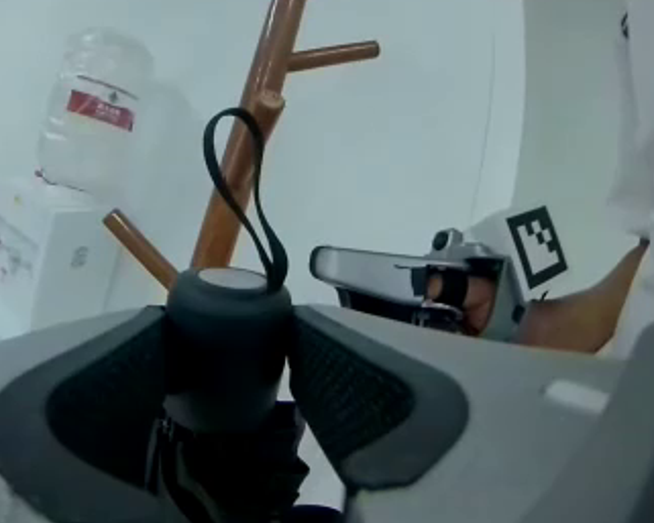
Input: is the coat stand at (269, 64) further away than 500 mm from cam
Output: no
Input: How far does the camera sit from the spot at (483, 62)? [mm]
Output: Close to 725 mm.
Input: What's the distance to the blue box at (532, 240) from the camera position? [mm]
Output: This image doesn't seem to have a blue box in it.
Input: Find a peg and give the pixel.
Output: (143, 249)
